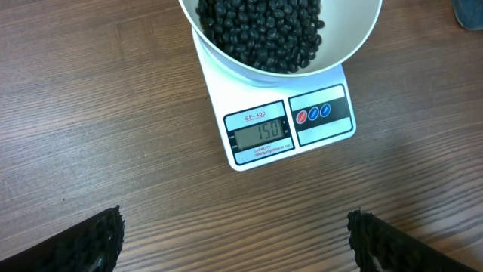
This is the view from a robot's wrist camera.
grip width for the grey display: 2.0 cm
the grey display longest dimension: 5.1 cm
